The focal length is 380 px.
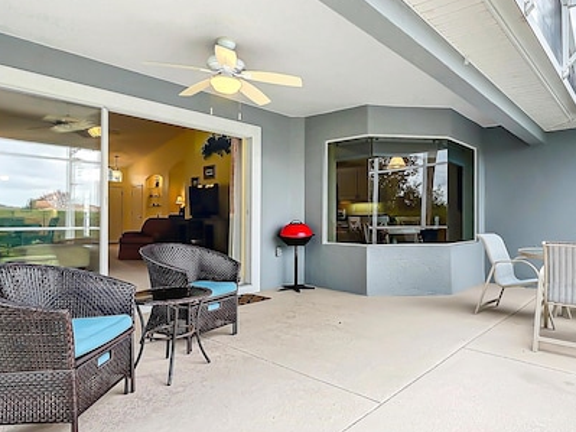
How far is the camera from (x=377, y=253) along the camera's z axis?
524 centimetres

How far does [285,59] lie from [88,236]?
8.99 ft

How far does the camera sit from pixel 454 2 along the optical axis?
2375 millimetres

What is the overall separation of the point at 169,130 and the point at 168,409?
746 cm

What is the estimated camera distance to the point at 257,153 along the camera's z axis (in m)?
5.65

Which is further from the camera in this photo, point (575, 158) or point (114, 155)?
point (114, 155)

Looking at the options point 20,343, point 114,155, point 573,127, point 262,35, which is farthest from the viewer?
point 114,155

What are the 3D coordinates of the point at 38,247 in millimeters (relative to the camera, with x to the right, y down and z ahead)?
(-2306, 310, 4121)

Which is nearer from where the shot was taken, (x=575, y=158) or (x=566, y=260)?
(x=566, y=260)

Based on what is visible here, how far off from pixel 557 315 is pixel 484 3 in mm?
3514

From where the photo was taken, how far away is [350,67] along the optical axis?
13.1 feet

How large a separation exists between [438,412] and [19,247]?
392 centimetres

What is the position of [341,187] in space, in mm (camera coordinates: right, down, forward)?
(865, -435, 5699)

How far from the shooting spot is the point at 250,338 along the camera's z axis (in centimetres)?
348

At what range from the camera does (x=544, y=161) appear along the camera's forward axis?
5.43 meters

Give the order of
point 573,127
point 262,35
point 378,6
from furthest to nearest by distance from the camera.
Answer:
point 573,127, point 262,35, point 378,6

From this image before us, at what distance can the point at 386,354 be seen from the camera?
2.88 meters

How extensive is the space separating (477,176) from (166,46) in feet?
16.2

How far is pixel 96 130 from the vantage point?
4410 millimetres

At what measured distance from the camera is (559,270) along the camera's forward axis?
283 centimetres

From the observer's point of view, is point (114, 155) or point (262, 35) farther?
point (114, 155)

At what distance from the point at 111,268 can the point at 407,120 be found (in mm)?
6294

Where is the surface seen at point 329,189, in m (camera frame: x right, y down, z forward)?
(0.70, -0.40, 5.80)
